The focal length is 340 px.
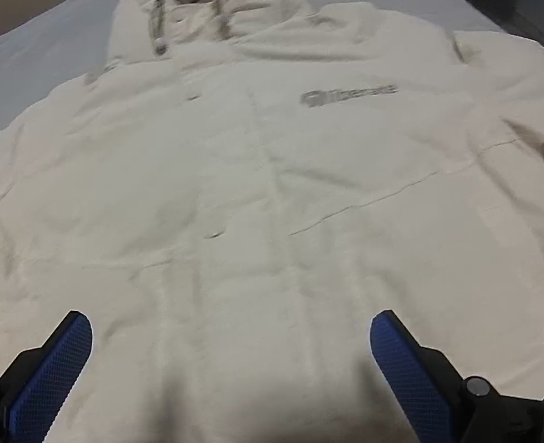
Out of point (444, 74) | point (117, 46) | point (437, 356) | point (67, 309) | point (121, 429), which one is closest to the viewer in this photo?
point (437, 356)

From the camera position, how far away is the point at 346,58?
0.30m

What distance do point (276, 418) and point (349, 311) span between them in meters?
0.07

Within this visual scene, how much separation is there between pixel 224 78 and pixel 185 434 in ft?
0.95

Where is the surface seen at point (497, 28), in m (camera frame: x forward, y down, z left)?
(0.392, -0.299, -0.368)

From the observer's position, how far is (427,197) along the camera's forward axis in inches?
8.36

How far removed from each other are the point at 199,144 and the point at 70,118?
16.2cm

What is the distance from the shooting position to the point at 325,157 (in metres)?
0.24

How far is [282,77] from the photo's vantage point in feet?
0.97

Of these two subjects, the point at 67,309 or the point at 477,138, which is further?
the point at 477,138

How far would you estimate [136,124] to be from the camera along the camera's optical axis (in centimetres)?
28.8

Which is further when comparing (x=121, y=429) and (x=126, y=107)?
(x=126, y=107)

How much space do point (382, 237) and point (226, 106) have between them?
0.17 meters

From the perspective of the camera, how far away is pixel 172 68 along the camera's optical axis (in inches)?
12.52

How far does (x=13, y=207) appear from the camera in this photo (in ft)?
0.79

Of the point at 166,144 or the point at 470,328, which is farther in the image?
the point at 166,144

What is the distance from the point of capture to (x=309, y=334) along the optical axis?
0.572 feet

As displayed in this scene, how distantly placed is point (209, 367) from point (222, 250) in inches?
2.92

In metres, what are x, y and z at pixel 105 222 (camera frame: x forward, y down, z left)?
(0.235, 0.001, 0.124)

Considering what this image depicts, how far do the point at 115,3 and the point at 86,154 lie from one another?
1.685ft

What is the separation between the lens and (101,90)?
0.31 meters

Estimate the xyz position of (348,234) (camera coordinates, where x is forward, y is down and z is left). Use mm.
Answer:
(206, 8, -47)

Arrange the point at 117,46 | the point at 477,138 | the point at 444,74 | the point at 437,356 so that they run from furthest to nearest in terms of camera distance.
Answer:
the point at 117,46 > the point at 444,74 > the point at 477,138 > the point at 437,356
